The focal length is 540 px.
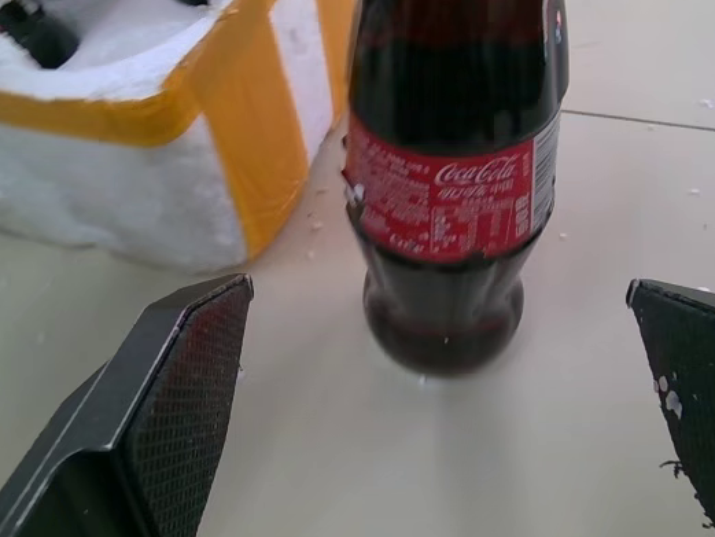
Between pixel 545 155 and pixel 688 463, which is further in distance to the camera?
pixel 545 155

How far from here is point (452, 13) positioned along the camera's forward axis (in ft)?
0.32

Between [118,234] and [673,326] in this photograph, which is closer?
[673,326]

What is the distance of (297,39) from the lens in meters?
0.21

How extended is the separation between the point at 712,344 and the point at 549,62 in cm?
6.5

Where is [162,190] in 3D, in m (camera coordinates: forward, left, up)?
(0.178, 0.064, 0.026)

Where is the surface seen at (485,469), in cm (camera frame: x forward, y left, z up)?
(18.4, -4.3, -6.8)

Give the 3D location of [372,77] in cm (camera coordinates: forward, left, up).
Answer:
(11.3, -0.3, 4.0)

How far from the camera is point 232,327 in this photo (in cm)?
9.2

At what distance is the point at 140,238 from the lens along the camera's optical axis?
0.21m

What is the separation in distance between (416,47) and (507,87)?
0.066 feet

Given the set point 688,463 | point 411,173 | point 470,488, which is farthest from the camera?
point 470,488

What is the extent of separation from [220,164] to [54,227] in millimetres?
96

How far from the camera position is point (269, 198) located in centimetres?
22.1

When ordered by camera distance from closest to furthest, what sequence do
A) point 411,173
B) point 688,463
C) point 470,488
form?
point 688,463
point 411,173
point 470,488

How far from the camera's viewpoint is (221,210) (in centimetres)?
19.7

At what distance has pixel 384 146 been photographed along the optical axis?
120 mm

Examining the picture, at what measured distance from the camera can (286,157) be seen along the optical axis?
226 mm

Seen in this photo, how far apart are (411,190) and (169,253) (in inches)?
5.00

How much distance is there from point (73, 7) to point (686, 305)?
276 mm

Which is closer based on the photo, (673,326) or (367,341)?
(673,326)

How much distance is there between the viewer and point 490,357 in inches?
8.01

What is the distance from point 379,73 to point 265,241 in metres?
0.13
